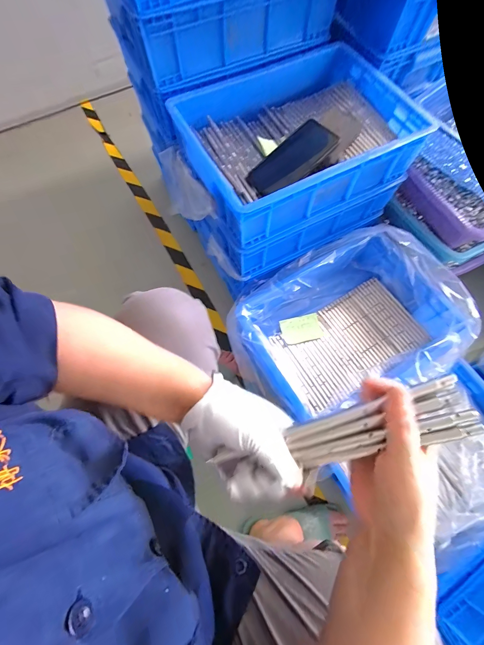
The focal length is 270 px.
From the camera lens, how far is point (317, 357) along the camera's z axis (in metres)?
0.66

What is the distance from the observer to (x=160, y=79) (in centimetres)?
52.4

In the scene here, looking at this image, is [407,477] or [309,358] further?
[309,358]

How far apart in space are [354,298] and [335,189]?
292mm

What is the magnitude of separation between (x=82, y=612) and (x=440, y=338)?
0.65m

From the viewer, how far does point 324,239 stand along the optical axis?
2.125 feet

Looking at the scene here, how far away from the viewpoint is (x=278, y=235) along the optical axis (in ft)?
1.75

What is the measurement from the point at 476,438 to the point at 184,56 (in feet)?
3.22

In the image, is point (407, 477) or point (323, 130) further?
point (323, 130)

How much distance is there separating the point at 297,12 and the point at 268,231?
0.42m

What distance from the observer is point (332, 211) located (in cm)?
55.9

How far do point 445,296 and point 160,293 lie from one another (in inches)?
22.64

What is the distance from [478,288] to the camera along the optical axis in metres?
0.80

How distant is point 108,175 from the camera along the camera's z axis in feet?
3.49

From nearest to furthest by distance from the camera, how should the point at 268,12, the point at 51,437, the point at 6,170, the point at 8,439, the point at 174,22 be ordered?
1. the point at 8,439
2. the point at 51,437
3. the point at 174,22
4. the point at 268,12
5. the point at 6,170

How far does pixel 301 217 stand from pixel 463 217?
1.286 ft

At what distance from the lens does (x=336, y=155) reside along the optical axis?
0.49 metres

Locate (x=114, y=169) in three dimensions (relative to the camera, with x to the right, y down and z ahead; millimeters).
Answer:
(-488, -586, 1045)

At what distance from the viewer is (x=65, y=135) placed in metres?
1.12

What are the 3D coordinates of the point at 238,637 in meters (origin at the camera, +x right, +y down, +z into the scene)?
(-0.004, 0.321, 0.279)

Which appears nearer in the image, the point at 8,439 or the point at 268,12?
the point at 8,439

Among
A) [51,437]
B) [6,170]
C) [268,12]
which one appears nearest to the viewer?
[51,437]

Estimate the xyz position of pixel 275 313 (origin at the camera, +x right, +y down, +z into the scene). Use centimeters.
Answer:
(8.2, -2.1, 67.1)
